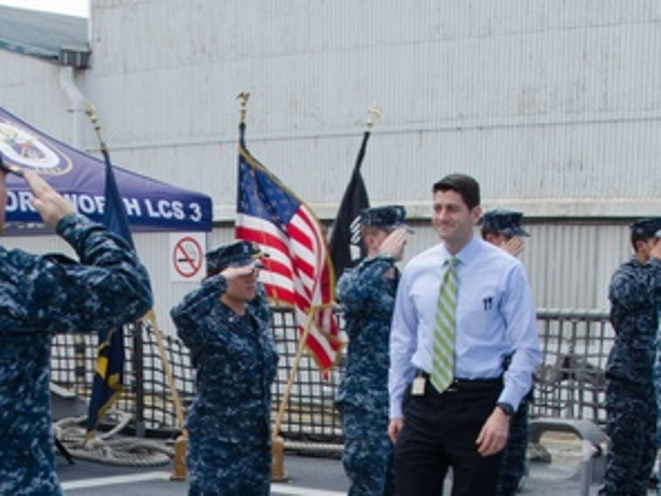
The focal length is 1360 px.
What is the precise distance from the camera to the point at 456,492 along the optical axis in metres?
5.71

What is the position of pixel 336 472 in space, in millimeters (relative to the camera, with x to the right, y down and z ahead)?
(47, 1841, 11136)

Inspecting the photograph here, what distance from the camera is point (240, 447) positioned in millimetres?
6072

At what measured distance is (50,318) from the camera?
336 cm

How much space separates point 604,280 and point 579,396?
4845 millimetres

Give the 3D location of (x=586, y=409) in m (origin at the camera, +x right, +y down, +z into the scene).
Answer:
(2.37, 1.51, 12.87)

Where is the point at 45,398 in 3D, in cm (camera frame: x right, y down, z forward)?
(-75, 40, 352)

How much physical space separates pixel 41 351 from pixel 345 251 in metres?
7.04

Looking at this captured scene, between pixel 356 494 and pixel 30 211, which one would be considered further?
pixel 30 211

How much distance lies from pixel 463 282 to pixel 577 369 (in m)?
7.28

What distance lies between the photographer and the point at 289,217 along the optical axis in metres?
10.3

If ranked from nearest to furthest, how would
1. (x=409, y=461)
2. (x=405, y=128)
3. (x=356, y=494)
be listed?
(x=409, y=461), (x=356, y=494), (x=405, y=128)

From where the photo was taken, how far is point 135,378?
1280 centimetres

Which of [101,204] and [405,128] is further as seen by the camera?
[405,128]

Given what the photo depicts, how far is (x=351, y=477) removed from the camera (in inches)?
276

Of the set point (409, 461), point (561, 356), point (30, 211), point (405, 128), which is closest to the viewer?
point (409, 461)

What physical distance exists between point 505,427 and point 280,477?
17.3 ft

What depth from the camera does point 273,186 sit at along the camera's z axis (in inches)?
403

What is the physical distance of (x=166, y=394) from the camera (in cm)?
1305

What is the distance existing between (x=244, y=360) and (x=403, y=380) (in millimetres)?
721

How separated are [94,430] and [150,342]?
176 cm

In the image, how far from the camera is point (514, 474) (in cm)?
804

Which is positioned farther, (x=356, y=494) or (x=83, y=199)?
(x=83, y=199)
